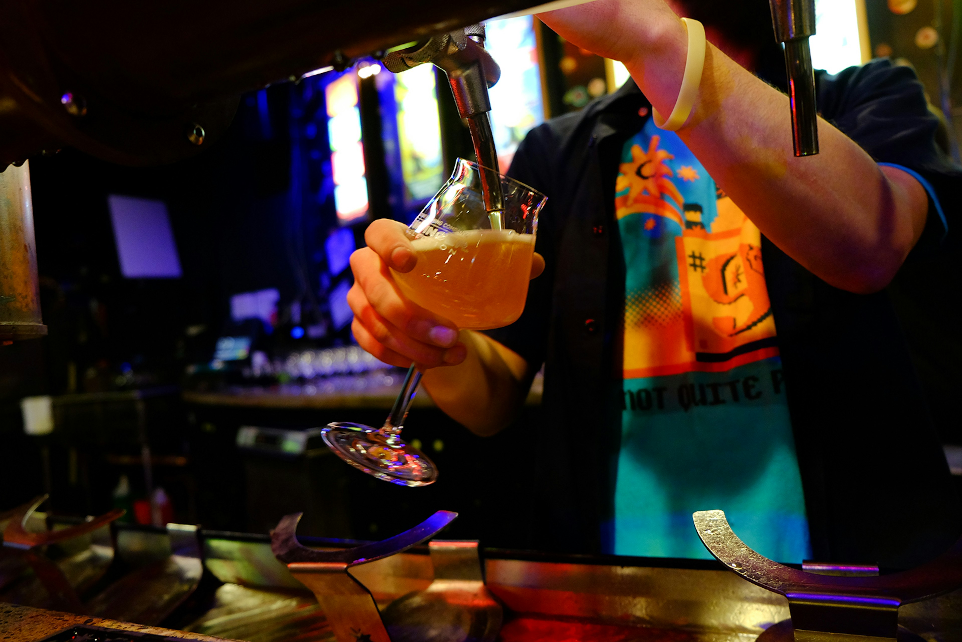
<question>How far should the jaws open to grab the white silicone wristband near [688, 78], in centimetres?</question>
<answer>about 1.1 cm</answer>
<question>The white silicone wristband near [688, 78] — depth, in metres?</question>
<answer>about 0.403 m</answer>
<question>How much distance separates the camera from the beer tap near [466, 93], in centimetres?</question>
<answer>about 38.7 cm</answer>
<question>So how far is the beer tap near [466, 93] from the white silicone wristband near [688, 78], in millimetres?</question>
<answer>about 124 mm</answer>
